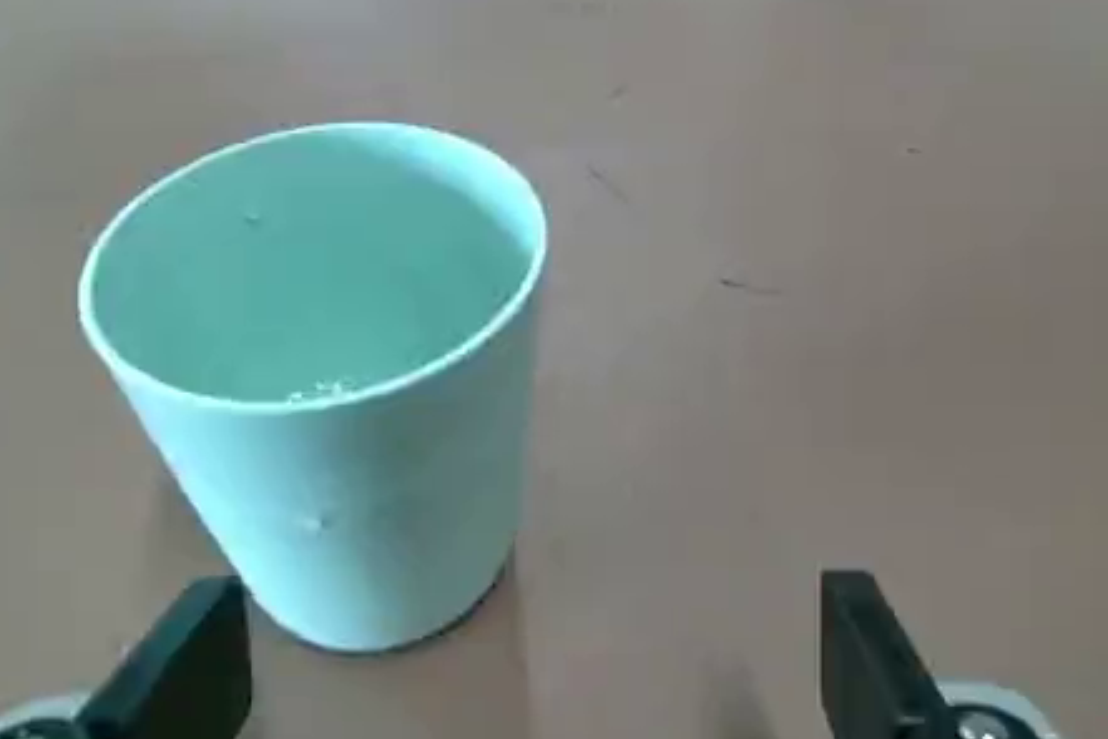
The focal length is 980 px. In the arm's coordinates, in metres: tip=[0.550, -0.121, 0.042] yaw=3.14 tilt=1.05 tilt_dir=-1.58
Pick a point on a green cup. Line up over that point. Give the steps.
Green cup: at (317, 410)
Where the gripper would land: (550, 715)
Gap right in the picture ≈ -0.030 m
Gap up in the picture ≈ 0.002 m
Picture right, in the arm's axes = (cos(yaw), sin(yaw)) = (cos(3.14), sin(3.14)) = (-1.000, 0.002)
Picture up, in the arm's axes = (-sin(yaw), cos(yaw)) = (-0.002, -1.000)
Move = gap right × picture right + gap up × picture up = -0.030 × (-1.000, 0.002) + 0.002 × (-0.002, -1.000) = (0.030, -0.002) m
New position = tip + move = (0.550, -0.121) + (0.030, -0.002) = (0.580, -0.123) m
Distance to move = √(0.030² + (-0.002)²) = 0.030 m
Lined up to begin with (within 0.02 m)? 0.030 ≥ 0.02, so no
